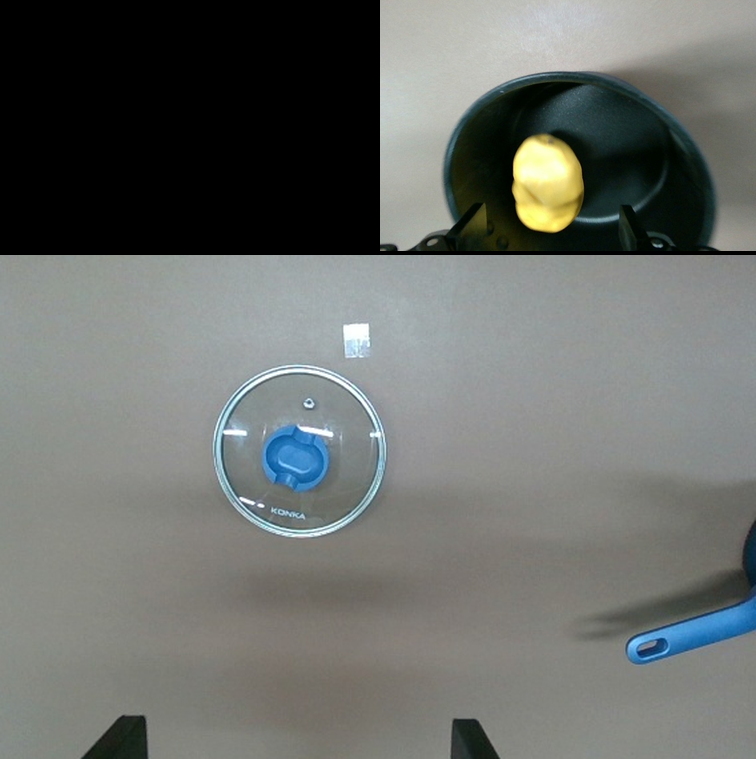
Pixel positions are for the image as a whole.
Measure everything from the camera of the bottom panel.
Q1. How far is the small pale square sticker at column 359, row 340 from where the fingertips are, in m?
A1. 0.407 m.

